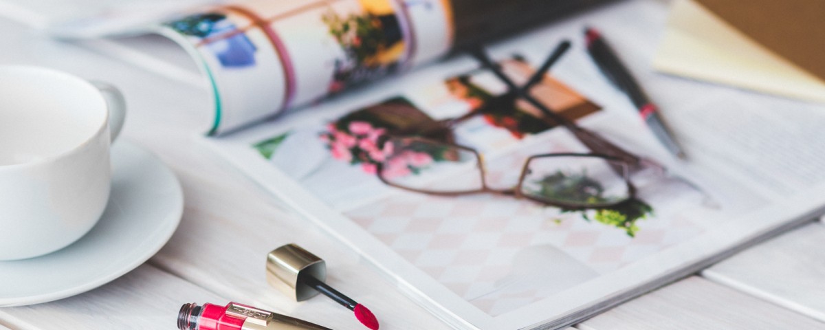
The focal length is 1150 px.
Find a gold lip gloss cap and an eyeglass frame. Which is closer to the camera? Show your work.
Gold lip gloss cap: at (293, 269), depth ≈ 50.9 cm
Eyeglass frame: at (521, 176), depth ≈ 58.9 cm
Comparison: 50.9 < 58.9
Closer: gold lip gloss cap
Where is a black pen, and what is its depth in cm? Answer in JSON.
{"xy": [630, 88], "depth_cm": 67.5}
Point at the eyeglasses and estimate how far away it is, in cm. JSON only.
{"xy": [535, 170], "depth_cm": 59.1}
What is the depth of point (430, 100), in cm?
65.5
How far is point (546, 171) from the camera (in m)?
0.592
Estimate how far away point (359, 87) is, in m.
0.666
